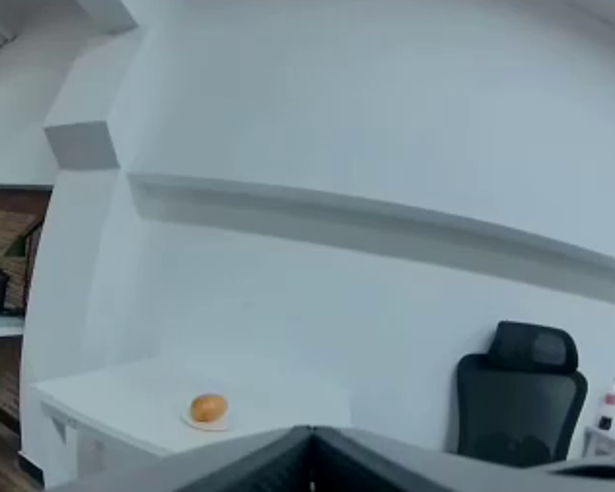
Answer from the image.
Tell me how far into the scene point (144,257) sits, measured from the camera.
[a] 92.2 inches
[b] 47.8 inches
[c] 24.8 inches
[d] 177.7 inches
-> b
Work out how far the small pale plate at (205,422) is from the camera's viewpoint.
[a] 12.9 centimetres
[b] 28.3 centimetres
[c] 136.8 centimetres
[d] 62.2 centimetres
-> d
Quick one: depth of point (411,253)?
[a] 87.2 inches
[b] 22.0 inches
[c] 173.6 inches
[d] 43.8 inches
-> d
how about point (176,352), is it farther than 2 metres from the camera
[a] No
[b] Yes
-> a
